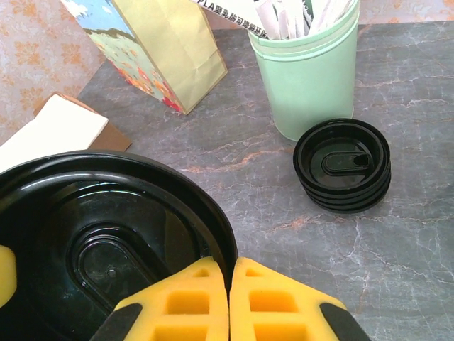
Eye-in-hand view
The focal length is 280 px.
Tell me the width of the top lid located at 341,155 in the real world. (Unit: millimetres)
87 mm

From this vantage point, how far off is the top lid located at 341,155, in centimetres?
28.9 cm

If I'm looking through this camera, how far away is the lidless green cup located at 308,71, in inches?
10.3 in

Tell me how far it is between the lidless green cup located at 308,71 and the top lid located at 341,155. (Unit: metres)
0.094 m

